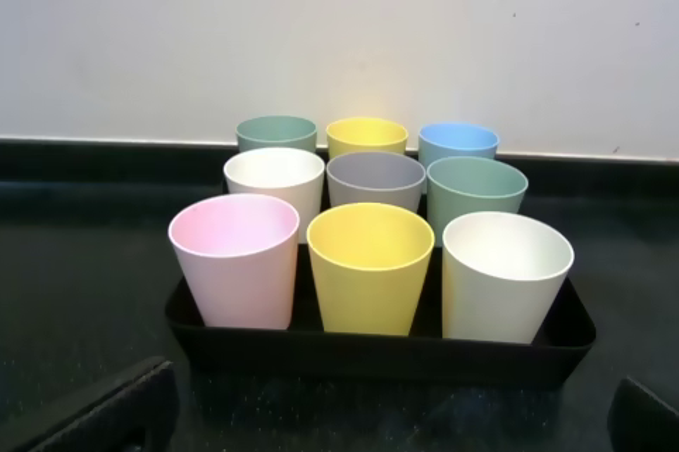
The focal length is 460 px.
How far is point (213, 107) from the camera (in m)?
0.460
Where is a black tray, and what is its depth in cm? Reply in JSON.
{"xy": [303, 351], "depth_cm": 27.5}
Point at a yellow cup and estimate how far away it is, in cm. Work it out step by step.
Location: (369, 237)
Edge pixels: (370, 203), (370, 333)
Apparent size = 333 − 203 = 130 px
Actual size ≈ 8.3 cm
Depth = focal length × actual size / apparent size = 460 × 8.3 / 130 = 29.4 cm
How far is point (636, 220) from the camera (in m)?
0.488
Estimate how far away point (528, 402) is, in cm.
28.1
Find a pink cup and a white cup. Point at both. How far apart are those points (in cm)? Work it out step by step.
Pink cup: pixel (234, 231), depth ≈ 30.3 cm
White cup: pixel (507, 252), depth ≈ 29.8 cm
Offset across the image ≈ 18.0 cm
Depth offset = 30.3 − 29.8 = 0.5 cm
Distance = √(offset across the image² + depth offset²) = √(18.0² + 0.5²) = 18.0 cm
